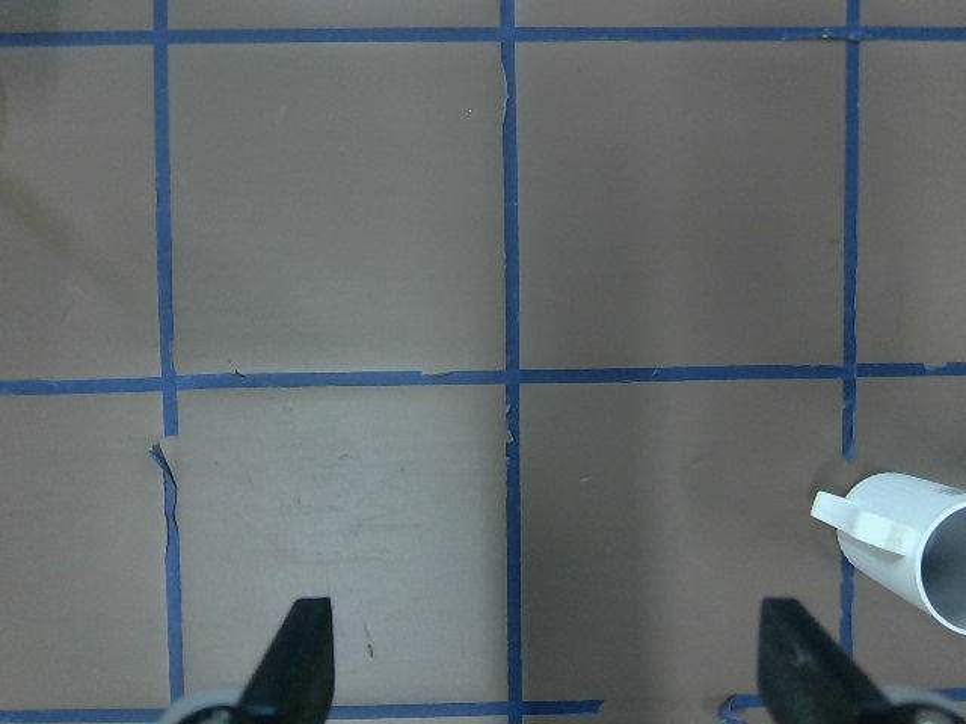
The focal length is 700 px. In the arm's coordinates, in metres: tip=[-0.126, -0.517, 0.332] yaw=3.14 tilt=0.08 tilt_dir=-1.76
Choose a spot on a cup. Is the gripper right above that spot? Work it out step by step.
Cup: at (900, 524)
Spot straight below the gripper: (498, 434)
Offset right in the picture ≈ 0.238 m
Offset up in the picture ≈ -0.048 m
Picture right, in the arm's axes = (cos(yaw), sin(yaw)) = (cos(3.14), sin(3.14)) = (-1.000, 0.002)
Picture up, in the arm's axes = (-sin(yaw), cos(yaw)) = (-0.002, -1.000)
Move = offset right * picture right + offset up * picture up = 0.238 * (-1.000, 0.002) + (-0.048) * (-0.002, -1.000) = (-0.238, 0.048) m
Target = tip + move = (-0.126, -0.517) + (-0.238, 0.048) = (-0.364, -0.469) m
Length of the move = sqrt((-0.238)^2 + 0.048^2) = 0.243 m
Lined up (within 0.02 m)? 0.243 >= 0.02, so no
